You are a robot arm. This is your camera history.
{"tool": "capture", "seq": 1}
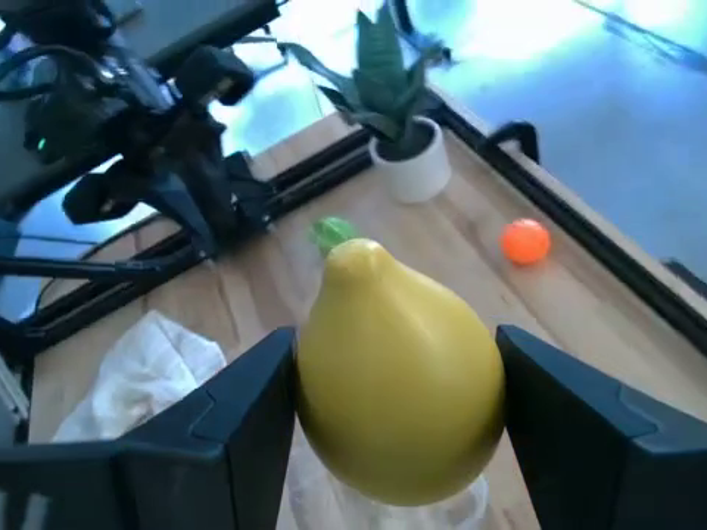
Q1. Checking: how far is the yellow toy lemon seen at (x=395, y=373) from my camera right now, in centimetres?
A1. about 8.5 centimetres

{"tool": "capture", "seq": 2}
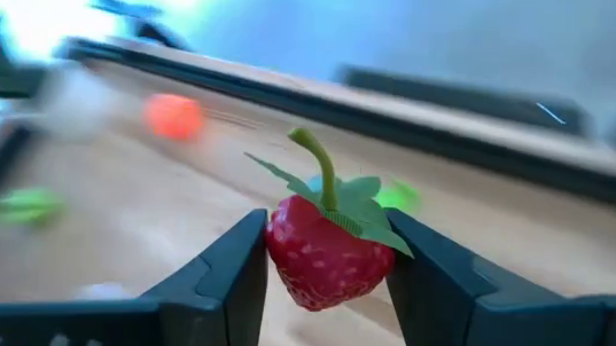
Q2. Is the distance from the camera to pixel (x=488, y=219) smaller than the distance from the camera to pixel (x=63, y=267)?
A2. yes

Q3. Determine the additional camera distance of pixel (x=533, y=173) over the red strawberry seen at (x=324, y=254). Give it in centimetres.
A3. about 19.8 centimetres

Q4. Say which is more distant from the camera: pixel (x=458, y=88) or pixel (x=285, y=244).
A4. pixel (x=458, y=88)

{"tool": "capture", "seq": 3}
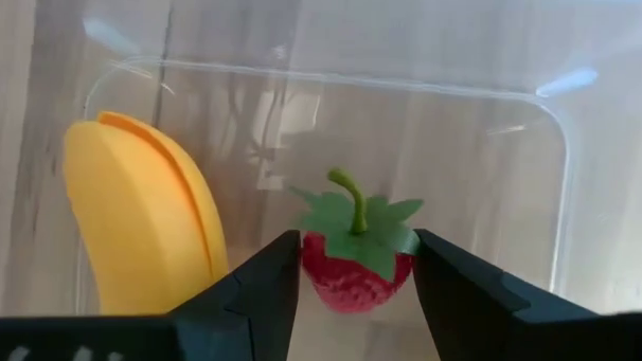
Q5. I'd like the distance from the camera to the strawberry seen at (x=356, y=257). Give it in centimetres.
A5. about 9.1 centimetres

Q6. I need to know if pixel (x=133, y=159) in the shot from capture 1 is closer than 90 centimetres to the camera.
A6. yes

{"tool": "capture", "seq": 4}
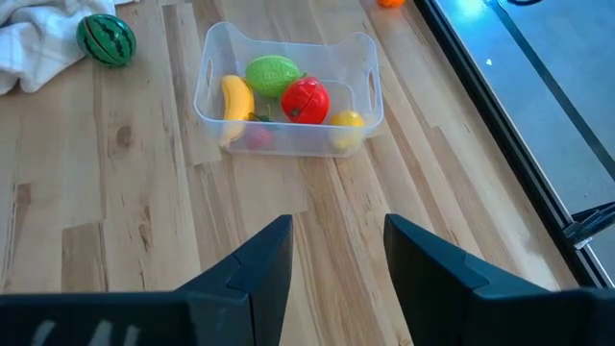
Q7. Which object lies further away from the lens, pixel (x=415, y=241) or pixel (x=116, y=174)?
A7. pixel (x=116, y=174)

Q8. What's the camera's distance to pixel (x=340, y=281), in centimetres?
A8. about 33.4 centimetres

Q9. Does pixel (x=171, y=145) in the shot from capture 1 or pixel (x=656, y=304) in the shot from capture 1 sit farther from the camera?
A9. pixel (x=656, y=304) in the shot from capture 1

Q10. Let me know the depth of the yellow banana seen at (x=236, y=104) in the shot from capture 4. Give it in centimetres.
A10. about 37.5 centimetres

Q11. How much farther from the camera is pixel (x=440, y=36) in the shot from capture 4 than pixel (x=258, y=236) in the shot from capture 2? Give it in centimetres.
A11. 42.3 centimetres

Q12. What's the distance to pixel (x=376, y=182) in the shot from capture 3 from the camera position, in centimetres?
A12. about 12.9 centimetres

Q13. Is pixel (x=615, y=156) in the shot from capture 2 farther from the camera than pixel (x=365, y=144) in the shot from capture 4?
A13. no

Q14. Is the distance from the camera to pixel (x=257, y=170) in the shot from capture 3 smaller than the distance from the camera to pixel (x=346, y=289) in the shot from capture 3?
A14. no

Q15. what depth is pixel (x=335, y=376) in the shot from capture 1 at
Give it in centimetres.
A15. about 8.8 centimetres

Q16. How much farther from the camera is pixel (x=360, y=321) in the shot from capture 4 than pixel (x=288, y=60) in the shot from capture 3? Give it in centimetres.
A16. 19.4 centimetres

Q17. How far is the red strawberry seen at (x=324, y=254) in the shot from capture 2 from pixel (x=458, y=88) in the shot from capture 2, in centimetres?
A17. about 30.9 centimetres

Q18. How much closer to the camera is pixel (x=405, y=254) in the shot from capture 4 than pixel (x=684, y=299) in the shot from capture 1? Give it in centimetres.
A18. 37.2 centimetres

